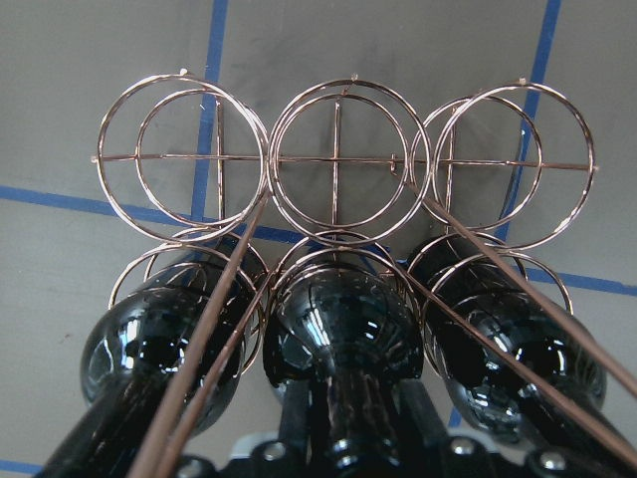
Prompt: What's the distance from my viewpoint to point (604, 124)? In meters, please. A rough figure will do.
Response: Its depth is about 0.35 m.

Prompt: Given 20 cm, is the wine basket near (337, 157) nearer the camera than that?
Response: nope

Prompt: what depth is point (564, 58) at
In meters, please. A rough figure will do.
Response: 0.34 m from the camera.

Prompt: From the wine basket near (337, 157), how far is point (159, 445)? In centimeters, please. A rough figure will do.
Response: It comes to 26 cm.

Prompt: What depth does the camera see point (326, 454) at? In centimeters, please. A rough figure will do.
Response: The depth is 12 cm.

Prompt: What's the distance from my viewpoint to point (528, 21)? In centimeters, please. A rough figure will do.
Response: Point (528, 21) sits about 33 cm away.

